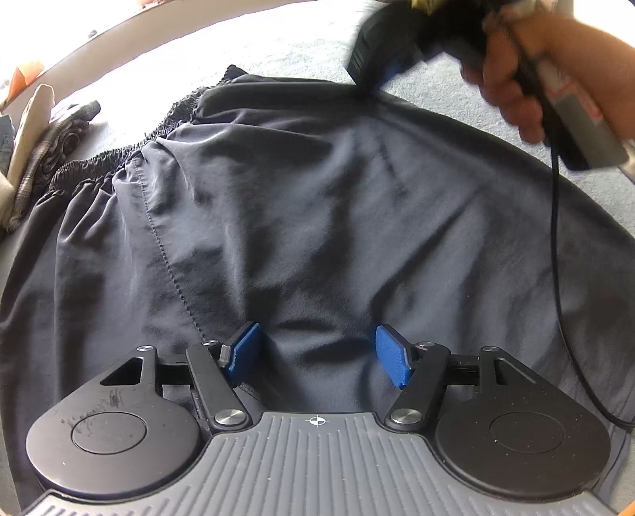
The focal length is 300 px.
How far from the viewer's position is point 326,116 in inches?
8.54

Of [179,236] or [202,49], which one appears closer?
[179,236]

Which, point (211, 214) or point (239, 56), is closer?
point (211, 214)

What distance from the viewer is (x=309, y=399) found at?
0.13m

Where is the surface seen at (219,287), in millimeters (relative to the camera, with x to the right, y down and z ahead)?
(-52, 10, 149)

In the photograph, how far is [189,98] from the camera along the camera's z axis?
23.3 cm

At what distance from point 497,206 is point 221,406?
0.20 metres

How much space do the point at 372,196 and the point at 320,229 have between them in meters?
0.04

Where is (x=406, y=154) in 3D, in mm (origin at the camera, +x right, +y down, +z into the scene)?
(65, -82, 201)

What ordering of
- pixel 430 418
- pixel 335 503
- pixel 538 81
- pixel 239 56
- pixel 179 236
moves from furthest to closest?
pixel 239 56
pixel 179 236
pixel 538 81
pixel 430 418
pixel 335 503

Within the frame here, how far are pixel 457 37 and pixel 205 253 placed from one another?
184 mm

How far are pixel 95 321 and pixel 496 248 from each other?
0.859ft

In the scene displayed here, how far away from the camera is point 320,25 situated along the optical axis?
0.44 m

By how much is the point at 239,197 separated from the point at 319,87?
0.422 feet

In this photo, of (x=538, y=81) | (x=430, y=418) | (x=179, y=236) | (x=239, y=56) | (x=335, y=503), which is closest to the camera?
(x=335, y=503)

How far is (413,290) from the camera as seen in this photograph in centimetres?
15.5

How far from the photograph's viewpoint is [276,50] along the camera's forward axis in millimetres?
369

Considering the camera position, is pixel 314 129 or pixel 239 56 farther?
pixel 239 56

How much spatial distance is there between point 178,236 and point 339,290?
0.10m

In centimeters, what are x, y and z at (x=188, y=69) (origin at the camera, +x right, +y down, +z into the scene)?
(-21.5, -32.7, 37.8)

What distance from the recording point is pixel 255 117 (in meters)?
0.21

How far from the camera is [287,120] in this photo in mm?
210

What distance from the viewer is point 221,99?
0.21 metres
